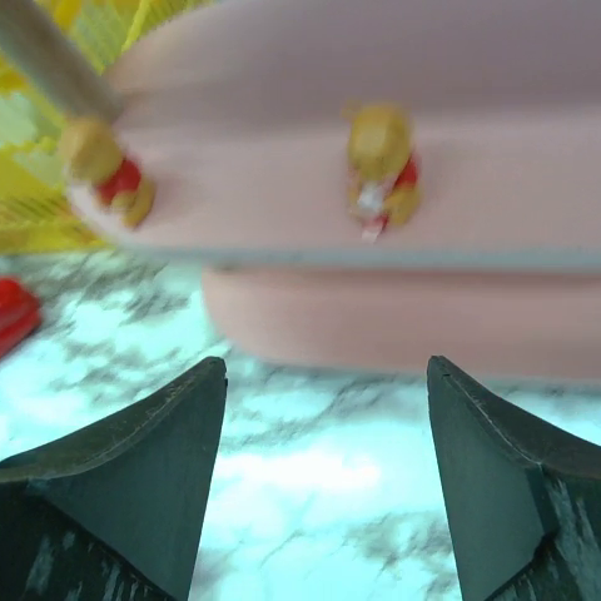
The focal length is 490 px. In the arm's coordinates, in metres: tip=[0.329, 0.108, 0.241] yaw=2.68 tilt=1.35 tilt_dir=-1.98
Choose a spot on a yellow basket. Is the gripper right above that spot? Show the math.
Yellow basket: at (4, 203)
Going straight down, the gripper lands at: (413, 473)
Offset right in the picture ≈ -0.314 m
Offset up in the picture ≈ 0.214 m
Picture right, in the arm's axes = (cos(yaw), sin(yaw)) = (cos(2.68), sin(2.68)) = (-0.895, 0.445)
Picture up, in the arm's axes = (-sin(yaw), cos(yaw)) = (-0.445, -0.895)
Move = offset right × picture right + offset up × picture up = -0.314 × (-0.895, 0.445) + 0.214 × (-0.445, -0.895) = (0.186, -0.331) m
New position = tip + move = (0.329, 0.108) + (0.186, -0.331) = (0.515, -0.223) m
Length of the move = √(0.186² + (-0.331)²) = 0.380 m
Lined up (within 0.02 m)? 0.380 ≥ 0.02, so no
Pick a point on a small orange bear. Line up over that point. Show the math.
Small orange bear: at (95, 162)
Going straight down, the gripper lands at: (413, 473)
Offset right in the picture ≈ -0.099 m
Offset up in the picture ≈ 0.098 m
Picture right, in the arm's axes = (cos(yaw), sin(yaw)) = (cos(2.68), sin(2.68)) = (-0.895, 0.445)
Picture up, in the arm's axes = (-sin(yaw), cos(yaw)) = (-0.445, -0.895)
Move = offset right × picture right + offset up × picture up = -0.099 × (-0.895, 0.445) + 0.098 × (-0.445, -0.895) = (0.045, -0.132) m
New position = tip + move = (0.329, 0.108) + (0.045, -0.132) = (0.374, -0.024) m
Length of the move = √(0.045² + (-0.132)²) = 0.139 m
Lined up before the move (within 0.02 m)? 0.139 ≥ 0.02, so no
